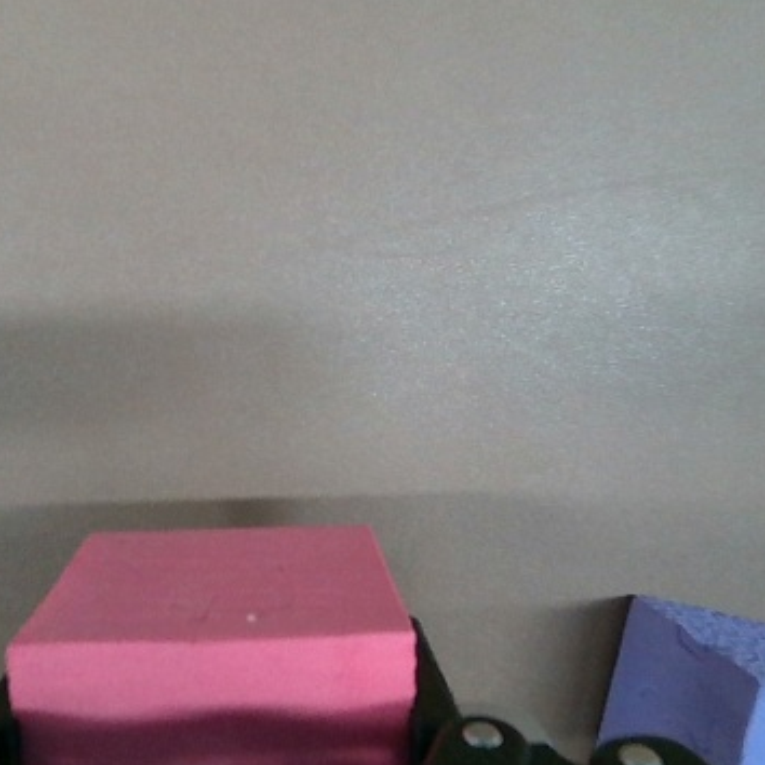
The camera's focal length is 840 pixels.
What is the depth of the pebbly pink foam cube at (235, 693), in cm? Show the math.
Actual size ~ 5.9 cm
Opposite edges: (11, 693), (413, 693)
Size in pixels = 413 - 11 = 402 px
Depth = focal length * actual size / size in pixels = 840 * 5.9 / 402 = 12.3 cm
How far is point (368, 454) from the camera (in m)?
0.222
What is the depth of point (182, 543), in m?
0.165
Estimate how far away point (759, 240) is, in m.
0.224
